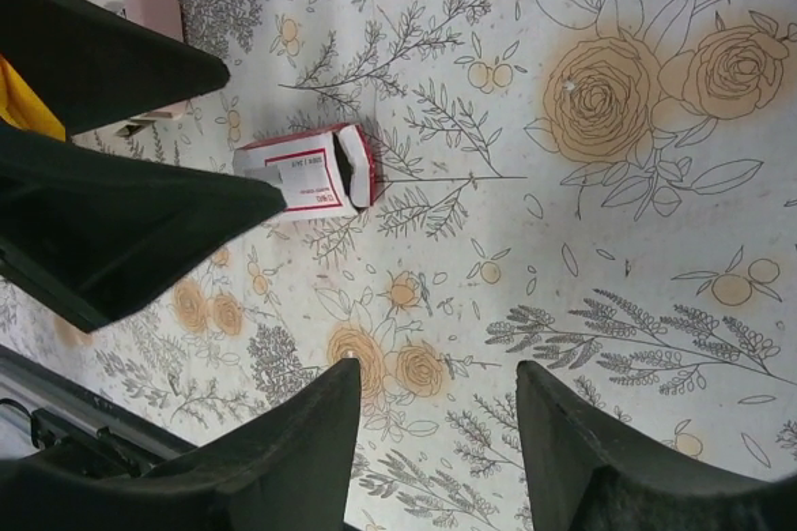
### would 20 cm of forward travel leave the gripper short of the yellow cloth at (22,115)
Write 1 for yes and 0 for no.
0

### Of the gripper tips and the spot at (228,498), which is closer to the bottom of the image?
the spot at (228,498)

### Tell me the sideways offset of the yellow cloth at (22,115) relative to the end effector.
162 mm left

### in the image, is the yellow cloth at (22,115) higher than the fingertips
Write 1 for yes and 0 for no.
1

